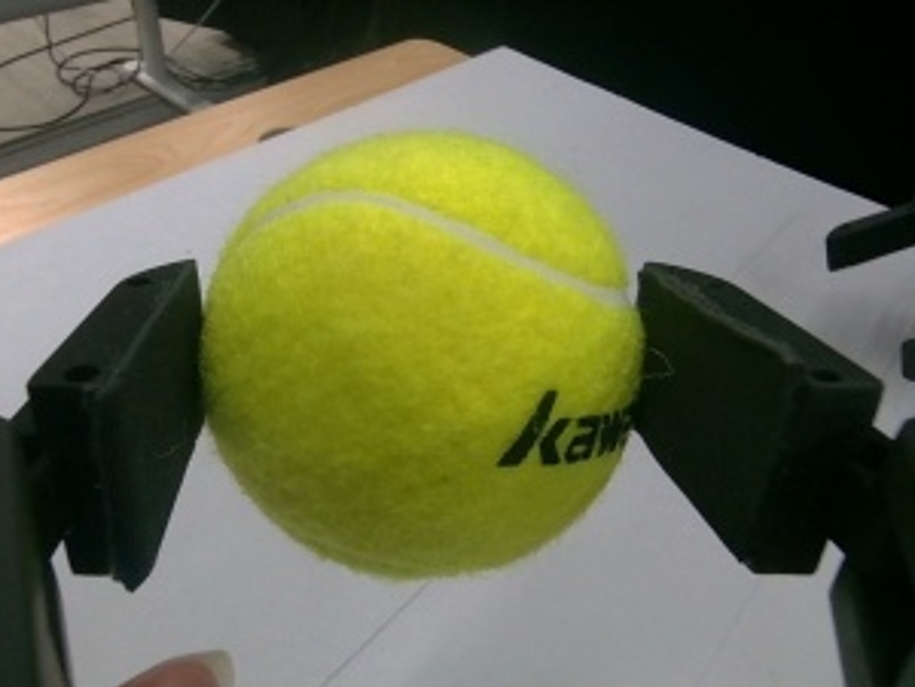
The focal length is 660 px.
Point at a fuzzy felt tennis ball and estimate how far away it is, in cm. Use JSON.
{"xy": [422, 352], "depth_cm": 6.6}
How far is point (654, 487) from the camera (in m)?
0.292
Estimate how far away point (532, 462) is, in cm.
7.0
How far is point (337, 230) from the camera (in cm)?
7.0
